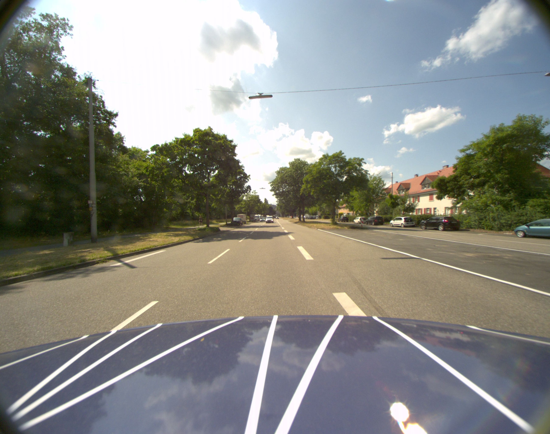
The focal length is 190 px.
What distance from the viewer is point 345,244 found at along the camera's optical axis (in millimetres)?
10286

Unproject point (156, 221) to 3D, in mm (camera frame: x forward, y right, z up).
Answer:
(26509, -16374, -325)

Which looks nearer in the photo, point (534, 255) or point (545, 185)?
point (534, 255)

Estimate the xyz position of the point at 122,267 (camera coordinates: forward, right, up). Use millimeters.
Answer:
(7150, -5686, -1805)

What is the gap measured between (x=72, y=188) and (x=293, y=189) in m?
34.5

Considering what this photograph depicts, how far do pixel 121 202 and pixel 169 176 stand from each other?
4.74 m

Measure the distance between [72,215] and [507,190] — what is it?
1465 inches

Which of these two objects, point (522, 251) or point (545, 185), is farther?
point (545, 185)

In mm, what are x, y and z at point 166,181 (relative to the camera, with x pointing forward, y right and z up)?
(20162, -11424, 3927)

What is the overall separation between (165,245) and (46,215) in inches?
361

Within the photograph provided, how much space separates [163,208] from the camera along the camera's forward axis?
74.4ft

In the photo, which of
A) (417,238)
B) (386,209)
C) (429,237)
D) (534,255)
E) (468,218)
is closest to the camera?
(534,255)

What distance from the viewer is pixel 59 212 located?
1425 cm

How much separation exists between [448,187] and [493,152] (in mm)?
6674

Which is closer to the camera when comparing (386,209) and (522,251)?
(522,251)

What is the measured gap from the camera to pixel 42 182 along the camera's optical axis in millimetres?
12710

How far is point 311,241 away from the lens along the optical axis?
11.8m

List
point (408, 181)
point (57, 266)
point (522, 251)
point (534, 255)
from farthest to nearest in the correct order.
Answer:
point (408, 181), point (522, 251), point (534, 255), point (57, 266)

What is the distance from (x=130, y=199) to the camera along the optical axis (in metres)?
22.2

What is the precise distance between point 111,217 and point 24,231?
7.29m

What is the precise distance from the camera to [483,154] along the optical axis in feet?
56.9

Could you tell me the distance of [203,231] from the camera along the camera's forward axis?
20410 mm

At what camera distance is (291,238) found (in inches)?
536
